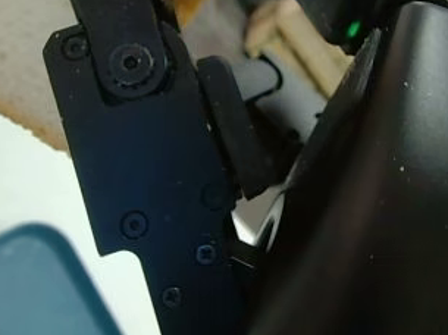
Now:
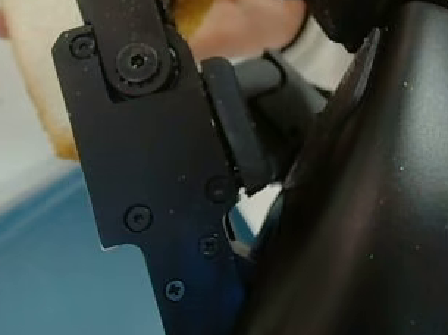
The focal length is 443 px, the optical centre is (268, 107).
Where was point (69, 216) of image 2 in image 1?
out of view
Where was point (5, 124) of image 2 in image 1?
out of view
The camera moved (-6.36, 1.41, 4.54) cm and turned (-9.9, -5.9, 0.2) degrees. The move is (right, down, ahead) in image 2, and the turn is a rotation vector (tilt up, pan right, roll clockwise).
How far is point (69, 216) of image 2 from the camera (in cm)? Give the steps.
In image 1: out of view, so can't triangulate
Depth ≈ 23.7 cm
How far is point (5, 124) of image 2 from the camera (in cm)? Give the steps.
In image 1: out of view, so can't triangulate
Depth ≈ 22.9 cm
